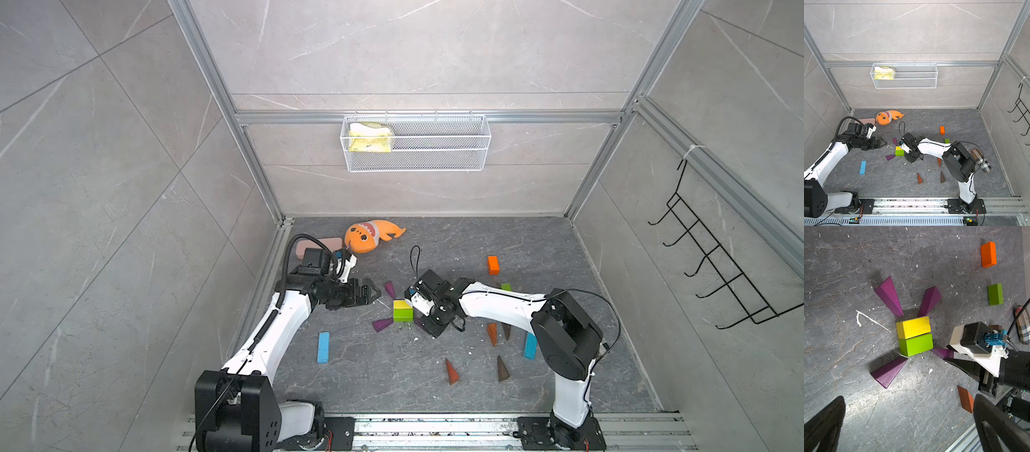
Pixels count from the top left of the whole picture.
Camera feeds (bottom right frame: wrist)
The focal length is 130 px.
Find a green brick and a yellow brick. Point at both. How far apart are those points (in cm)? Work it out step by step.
Green brick: at (915, 344), depth ~ 23.3 cm
Yellow brick: at (913, 327), depth ~ 23.1 cm
Difference across the image ~ 2.9 cm
Depth difference = 23.3 - 23.1 = 0.2 cm
Distance = sqrt(difference across the image**2 + depth difference**2) = sqrt(2.9**2 + 0.2**2) = 2.9 cm
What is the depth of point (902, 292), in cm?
25.3
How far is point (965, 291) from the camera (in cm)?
35.7
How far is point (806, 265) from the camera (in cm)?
17.5
